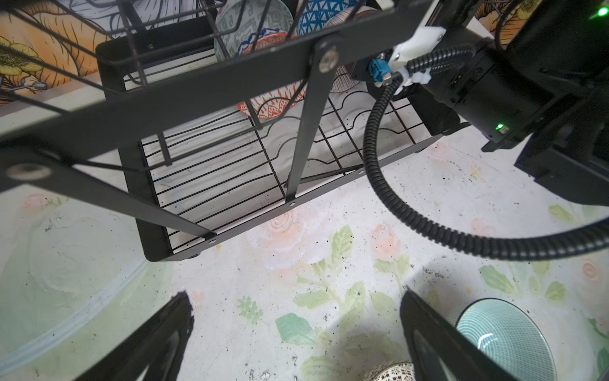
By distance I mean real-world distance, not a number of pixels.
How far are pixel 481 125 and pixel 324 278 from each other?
0.233 metres

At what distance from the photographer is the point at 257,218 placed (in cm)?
23.7

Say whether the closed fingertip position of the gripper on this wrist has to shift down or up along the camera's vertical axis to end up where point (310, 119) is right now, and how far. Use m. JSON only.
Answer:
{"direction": "up", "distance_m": 0.081}

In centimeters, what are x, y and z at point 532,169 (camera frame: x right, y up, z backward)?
(19.7, 1.1, -17.9)

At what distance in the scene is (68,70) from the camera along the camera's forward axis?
1.118 feet

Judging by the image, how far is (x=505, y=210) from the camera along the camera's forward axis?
0.335m

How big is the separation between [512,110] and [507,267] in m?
0.253

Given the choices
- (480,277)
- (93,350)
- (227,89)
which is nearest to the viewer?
(227,89)

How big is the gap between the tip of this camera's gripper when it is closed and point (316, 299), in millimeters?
203

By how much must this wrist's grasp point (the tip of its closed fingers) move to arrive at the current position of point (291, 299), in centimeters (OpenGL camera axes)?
(-0.6, -8.8, -17.9)

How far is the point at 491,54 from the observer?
0.177m

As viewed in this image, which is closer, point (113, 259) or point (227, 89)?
point (227, 89)

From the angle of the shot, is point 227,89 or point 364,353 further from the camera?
point 364,353

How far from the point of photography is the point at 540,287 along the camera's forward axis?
1.003 feet

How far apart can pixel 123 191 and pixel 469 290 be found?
399mm

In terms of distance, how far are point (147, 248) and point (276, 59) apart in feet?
0.736

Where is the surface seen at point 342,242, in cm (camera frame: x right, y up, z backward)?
(6.3, -7.7, -29.9)

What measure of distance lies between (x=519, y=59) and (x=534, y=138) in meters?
0.062

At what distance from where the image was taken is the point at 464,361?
6.3cm

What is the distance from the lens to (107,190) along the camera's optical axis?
8.4cm

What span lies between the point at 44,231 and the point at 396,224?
468 millimetres

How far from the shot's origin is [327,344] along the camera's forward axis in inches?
10.32

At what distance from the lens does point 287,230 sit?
29.7 cm

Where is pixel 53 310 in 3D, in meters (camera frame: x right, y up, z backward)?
(-0.283, -0.138, -0.248)

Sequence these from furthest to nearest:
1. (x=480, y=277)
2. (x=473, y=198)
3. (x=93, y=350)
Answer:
1. (x=473, y=198)
2. (x=480, y=277)
3. (x=93, y=350)

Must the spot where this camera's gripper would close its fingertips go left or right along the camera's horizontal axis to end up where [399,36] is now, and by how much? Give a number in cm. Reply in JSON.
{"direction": "right", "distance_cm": 4.5}

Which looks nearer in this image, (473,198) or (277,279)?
(277,279)
